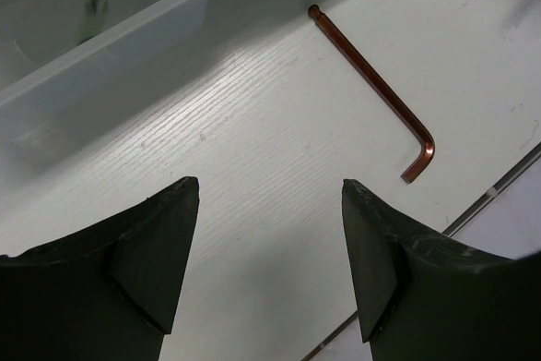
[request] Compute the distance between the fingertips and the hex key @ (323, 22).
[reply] approx. 21.7 centimeters
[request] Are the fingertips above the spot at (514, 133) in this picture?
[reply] no
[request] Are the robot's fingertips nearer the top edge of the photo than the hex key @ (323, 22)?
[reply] no
